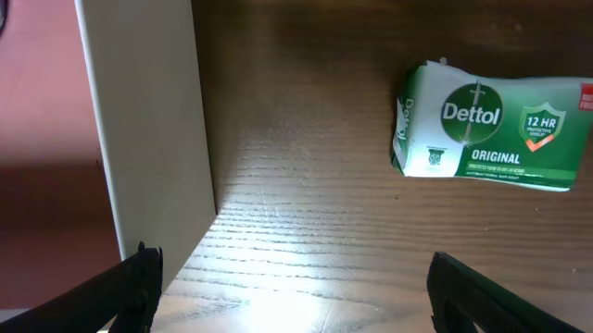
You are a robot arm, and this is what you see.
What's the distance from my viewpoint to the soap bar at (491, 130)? roughly 13.9 centimeters
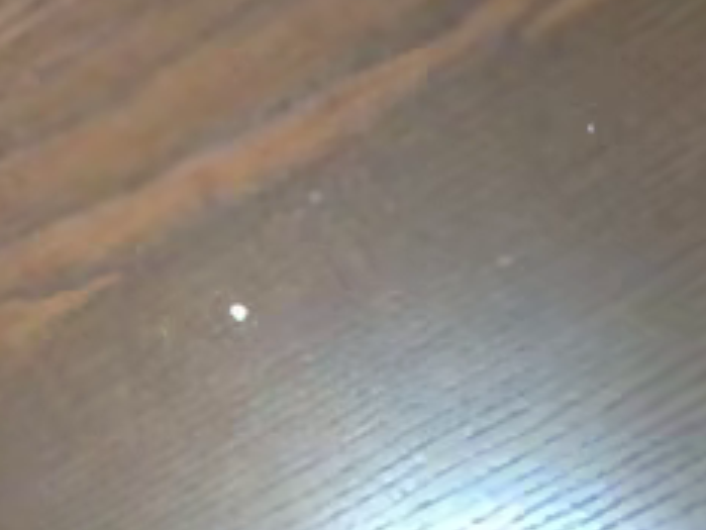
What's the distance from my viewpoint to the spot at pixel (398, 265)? roughly 28.5 centimeters
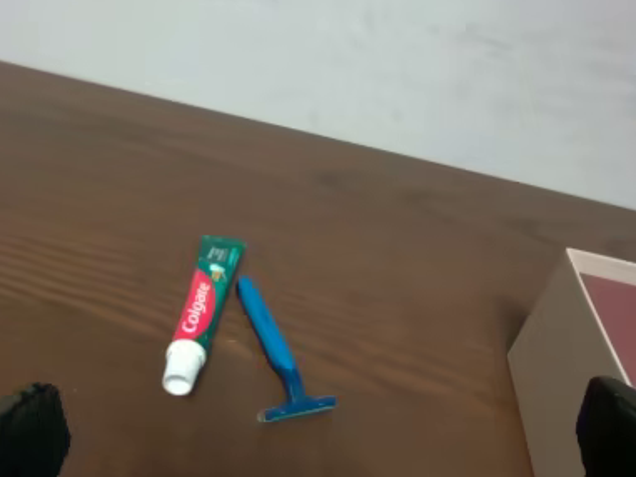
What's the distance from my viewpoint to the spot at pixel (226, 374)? roughly 31.3 centimeters
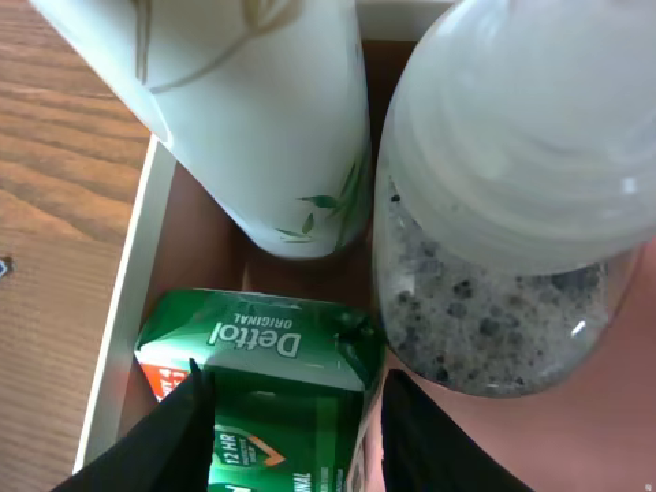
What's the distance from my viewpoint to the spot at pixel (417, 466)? roughly 7.1 centimeters
